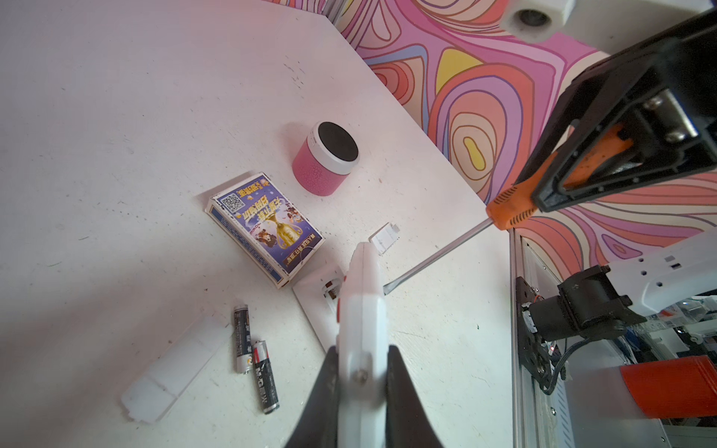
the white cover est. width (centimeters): 2.3
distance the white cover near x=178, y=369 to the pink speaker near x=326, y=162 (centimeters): 19.6
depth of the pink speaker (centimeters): 26.5
